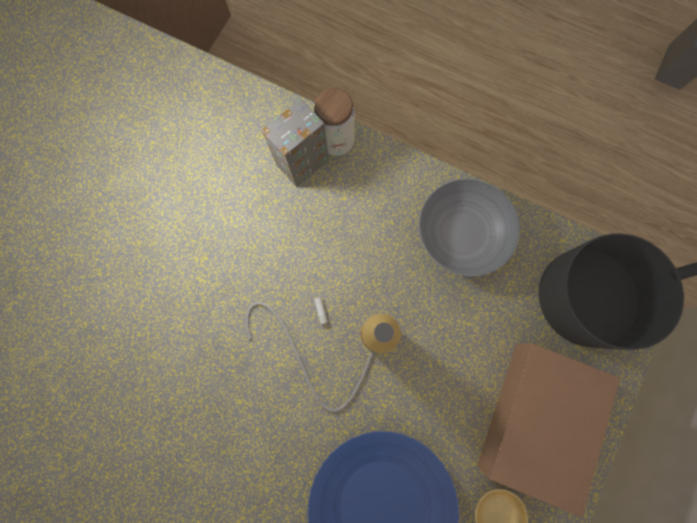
Which lies at the greater depth: the battery located at (321, 310) or the bottle located at (381, 333)? battery
distance from the jar located at (336, 119) to the pot located at (613, 293) in inches? Roughly is fine. Just the number. 25
Distance of point (531, 430) from the lens in inches? Roughly is fine. Just the number. 29
How far apart are the battery located at (321, 310) and the bottle located at (381, 333) in real space, point to point in inches? Roughly is fine. Just the number. 8
How far off is the jar located at (336, 119) from whoever took this picture in inches? Roughly is fine. Just the number. 30
In this picture, how far from the camera is point (450, 482) in inches? Roughly is fine. Just the number. 30
